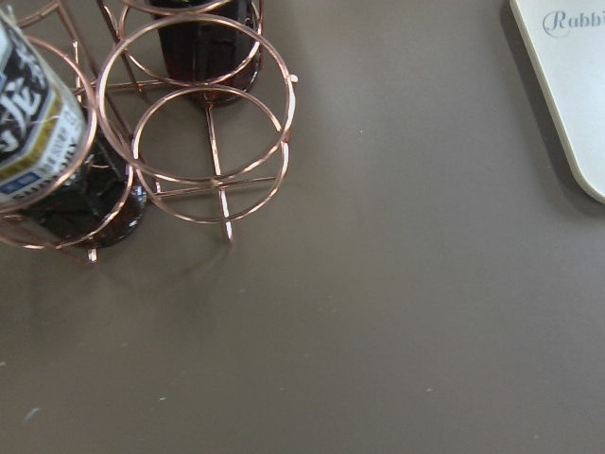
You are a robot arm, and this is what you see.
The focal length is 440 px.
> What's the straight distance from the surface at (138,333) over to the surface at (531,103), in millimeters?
About 346 millimeters apart.
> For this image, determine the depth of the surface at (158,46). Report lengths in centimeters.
33.6 centimeters, roughly.
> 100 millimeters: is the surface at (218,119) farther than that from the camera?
Yes.
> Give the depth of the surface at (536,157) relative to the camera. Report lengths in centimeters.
34.4 centimeters from the camera.
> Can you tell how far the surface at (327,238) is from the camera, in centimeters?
I'd say 30.9 centimeters.
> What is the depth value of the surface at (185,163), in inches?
Roughly 12.3 inches.
